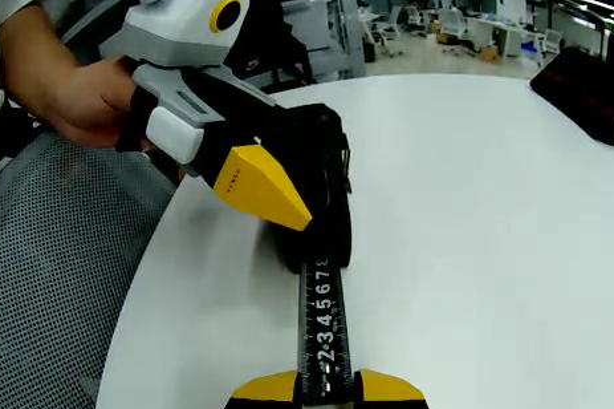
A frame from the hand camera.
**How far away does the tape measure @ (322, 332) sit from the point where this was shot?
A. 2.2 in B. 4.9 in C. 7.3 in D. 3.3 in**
B. 4.9 in

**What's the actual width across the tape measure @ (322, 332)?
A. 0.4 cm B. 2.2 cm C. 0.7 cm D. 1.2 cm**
B. 2.2 cm

